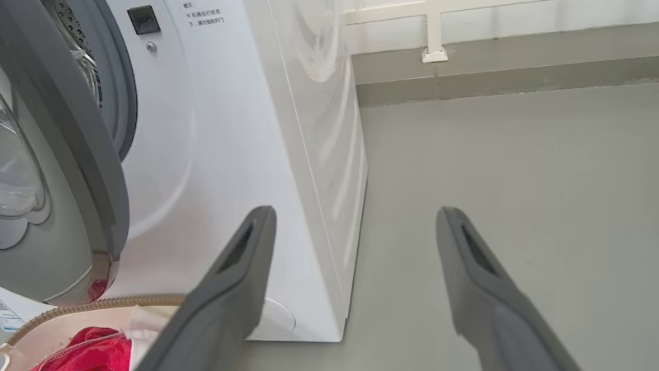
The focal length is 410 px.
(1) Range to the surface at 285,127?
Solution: 39.3 cm.
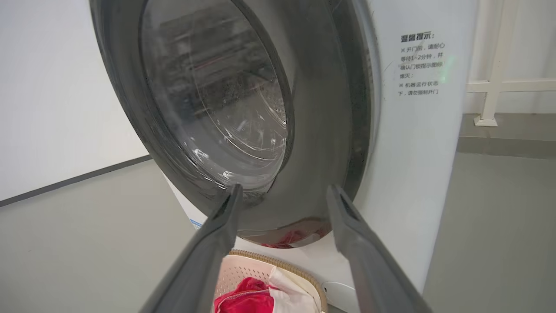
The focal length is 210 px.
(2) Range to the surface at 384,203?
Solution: 25.1 cm.
